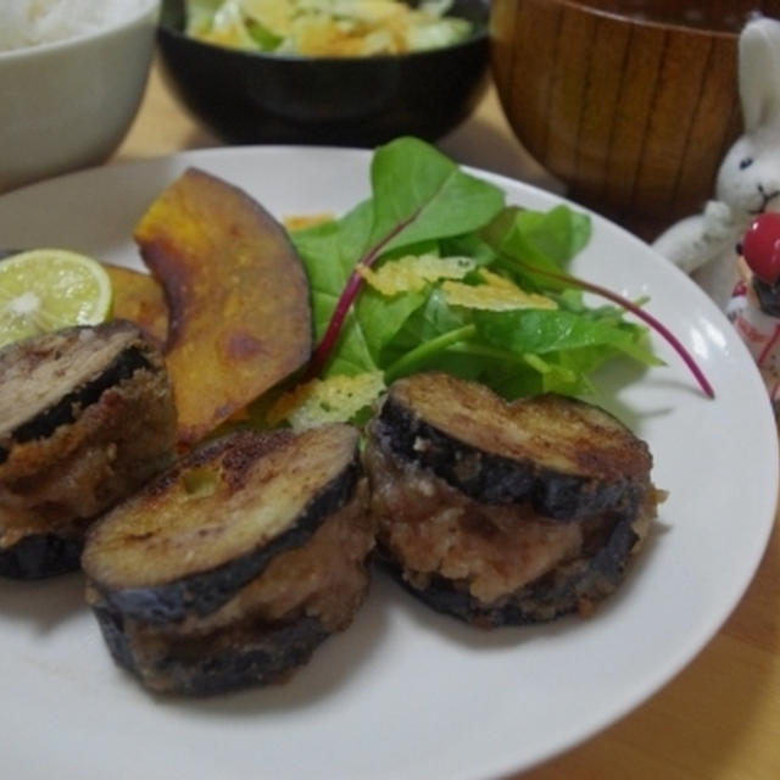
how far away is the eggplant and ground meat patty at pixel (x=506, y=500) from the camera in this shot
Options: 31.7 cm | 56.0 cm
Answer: 31.7 cm
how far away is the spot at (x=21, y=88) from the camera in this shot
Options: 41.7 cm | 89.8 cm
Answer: 41.7 cm
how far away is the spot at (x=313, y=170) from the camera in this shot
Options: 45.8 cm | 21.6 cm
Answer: 45.8 cm
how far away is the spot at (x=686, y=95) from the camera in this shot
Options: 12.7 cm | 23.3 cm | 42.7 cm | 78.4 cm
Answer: 42.7 cm
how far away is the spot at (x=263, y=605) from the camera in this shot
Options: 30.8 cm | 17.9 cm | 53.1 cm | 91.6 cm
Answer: 30.8 cm
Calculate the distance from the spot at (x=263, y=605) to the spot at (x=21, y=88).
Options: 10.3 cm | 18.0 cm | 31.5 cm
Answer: 18.0 cm
